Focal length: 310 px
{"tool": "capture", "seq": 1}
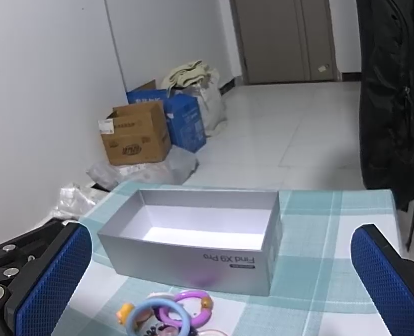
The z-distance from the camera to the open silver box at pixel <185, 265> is 292 millimeters.
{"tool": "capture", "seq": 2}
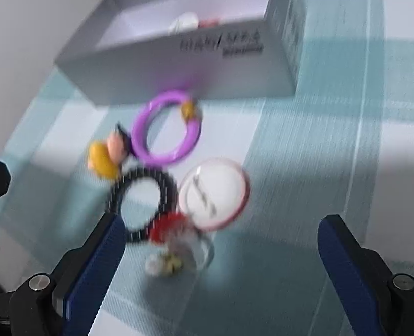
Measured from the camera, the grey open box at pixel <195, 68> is 183 millimeters away.
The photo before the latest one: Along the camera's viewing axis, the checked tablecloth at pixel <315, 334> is 226 millimeters out.
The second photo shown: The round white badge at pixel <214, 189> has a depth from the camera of 172 millimeters.
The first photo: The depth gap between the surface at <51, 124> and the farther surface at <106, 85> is 242 millimeters.
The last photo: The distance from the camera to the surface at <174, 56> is 179 millimeters.
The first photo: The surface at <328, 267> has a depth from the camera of 291 millimeters.
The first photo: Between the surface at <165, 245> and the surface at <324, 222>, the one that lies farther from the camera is the surface at <324, 222>.
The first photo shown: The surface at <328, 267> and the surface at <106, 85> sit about 1330 millimeters from each other.
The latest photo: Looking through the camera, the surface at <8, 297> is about 69 millimeters away.
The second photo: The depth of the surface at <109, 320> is 159 millimeters.
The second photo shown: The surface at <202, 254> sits 156 millimeters from the camera.
